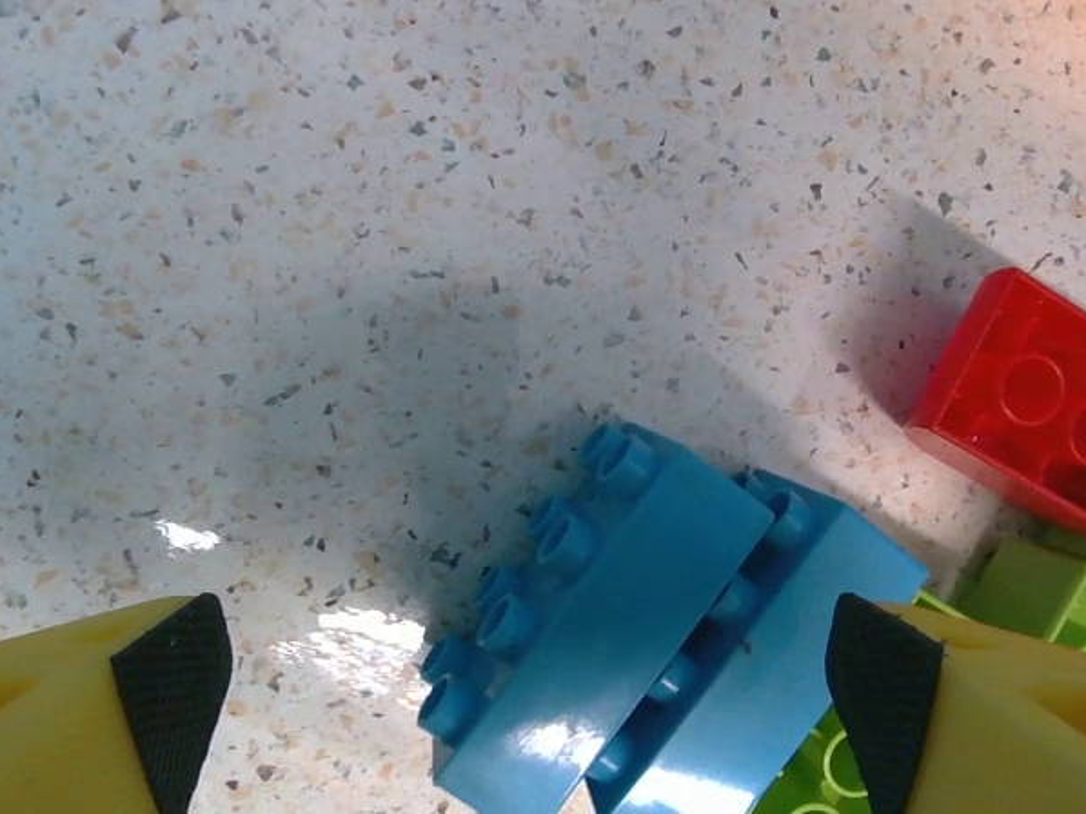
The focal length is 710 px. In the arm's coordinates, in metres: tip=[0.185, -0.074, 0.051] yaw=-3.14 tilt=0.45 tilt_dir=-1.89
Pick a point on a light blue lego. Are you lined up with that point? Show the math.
Light blue lego: at (585, 624)
Spot straight below the gripper: (506, 574)
Gap right in the image ≈ 0.011 m
Gap up in the image ≈ -0.004 m
Image right, in the arm's axes = (cos(yaw), sin(yaw)) = (cos(-3.14), sin(-3.14)) = (-1.000, -0.002)
Image up, in the arm's axes = (-sin(yaw), cos(yaw)) = (0.002, -1.000)
Move = gap right · image right + gap up · image up = 0.011 · (-1.000, -0.002) + (-0.004) · (0.002, -1.000) = (-0.011, 0.004) m
Goal = tip + move = (0.185, -0.074) + (-0.011, 0.004) = (0.174, -0.070) m
Length of the move = √((-0.011)² + 0.004²) = 0.012 m
Lined up (within 0.02 m)? 0.012 < 0.02, so yes
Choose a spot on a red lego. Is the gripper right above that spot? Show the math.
Red lego: at (1010, 406)
Spot straight below the gripper: (506, 574)
Gap right in the image ≈ 0.089 m
Gap up in the image ≈ 0.028 m
Image right, in the arm's axes = (cos(yaw), sin(yaw)) = (cos(-3.14), sin(-3.14)) = (-1.000, -0.002)
Image up, in the arm's axes = (-sin(yaw), cos(yaw)) = (0.002, -1.000)
Move = gap right · image right + gap up · image up = 0.089 · (-1.000, -0.002) + 0.028 · (0.002, -1.000) = (-0.089, -0.028) m
Goal = tip + move = (0.185, -0.074) + (-0.089, -0.028) = (0.096, -0.102) m
Length of the move = √((-0.089)² + (-0.028)²) = 0.093 m
Lined up (within 0.02 m)? 0.093 ≥ 0.02, so no
